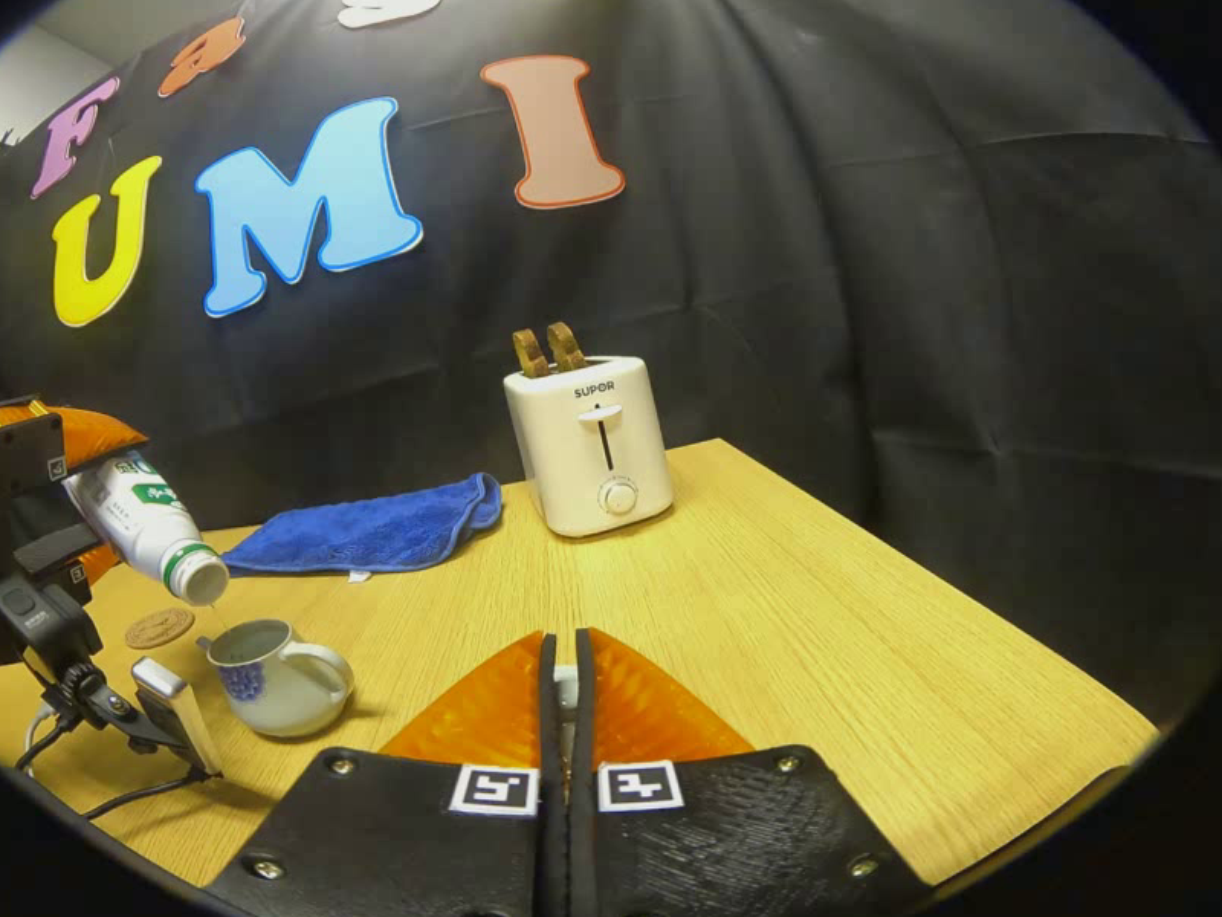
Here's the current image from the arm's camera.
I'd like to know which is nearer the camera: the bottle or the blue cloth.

the bottle

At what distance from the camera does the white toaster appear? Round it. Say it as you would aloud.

forty-one centimetres

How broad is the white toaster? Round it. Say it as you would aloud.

twelve centimetres

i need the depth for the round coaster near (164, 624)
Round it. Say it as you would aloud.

thirty-four centimetres

